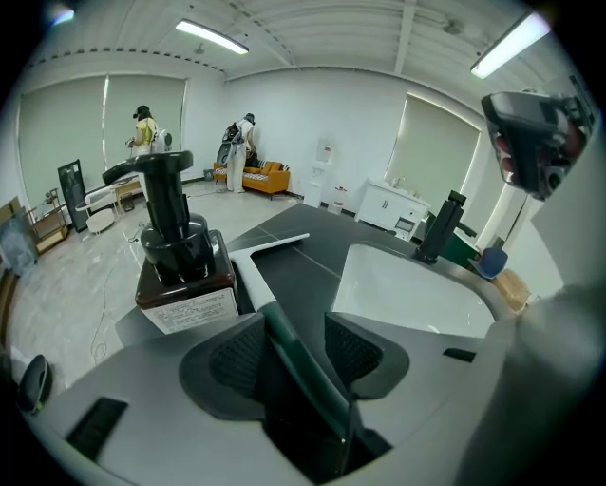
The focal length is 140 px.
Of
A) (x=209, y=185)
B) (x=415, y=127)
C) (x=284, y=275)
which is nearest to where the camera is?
(x=284, y=275)

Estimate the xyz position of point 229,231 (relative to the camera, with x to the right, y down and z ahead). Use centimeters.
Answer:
(-89.2, -13.9, 162.3)

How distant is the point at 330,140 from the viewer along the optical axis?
2.454 meters

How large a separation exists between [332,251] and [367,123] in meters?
3.098

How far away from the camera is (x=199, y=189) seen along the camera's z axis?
8.906 ft

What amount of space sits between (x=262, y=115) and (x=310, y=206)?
12.115 ft

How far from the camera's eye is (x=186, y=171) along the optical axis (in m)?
2.903

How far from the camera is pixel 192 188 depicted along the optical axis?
2698 millimetres

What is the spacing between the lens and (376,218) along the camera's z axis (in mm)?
2308

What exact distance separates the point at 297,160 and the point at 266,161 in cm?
78.5

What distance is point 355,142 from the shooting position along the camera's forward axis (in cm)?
231.6

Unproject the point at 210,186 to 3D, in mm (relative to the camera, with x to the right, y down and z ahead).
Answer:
(-2228, -1356, 2974)

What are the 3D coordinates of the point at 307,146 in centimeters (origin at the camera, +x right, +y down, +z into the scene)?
(9.0, -200.2, 266.1)

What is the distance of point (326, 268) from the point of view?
8.67 inches

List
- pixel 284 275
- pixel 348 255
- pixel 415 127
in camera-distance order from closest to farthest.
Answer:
pixel 284 275 → pixel 348 255 → pixel 415 127

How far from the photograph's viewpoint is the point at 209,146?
312.5cm

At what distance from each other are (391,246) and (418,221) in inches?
95.99

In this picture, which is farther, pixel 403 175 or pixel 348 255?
pixel 403 175

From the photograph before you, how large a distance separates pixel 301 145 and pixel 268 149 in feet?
2.749

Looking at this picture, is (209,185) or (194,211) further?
(209,185)

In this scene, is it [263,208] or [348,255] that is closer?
[348,255]

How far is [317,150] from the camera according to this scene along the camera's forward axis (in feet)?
7.852

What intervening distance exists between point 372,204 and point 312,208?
2192mm
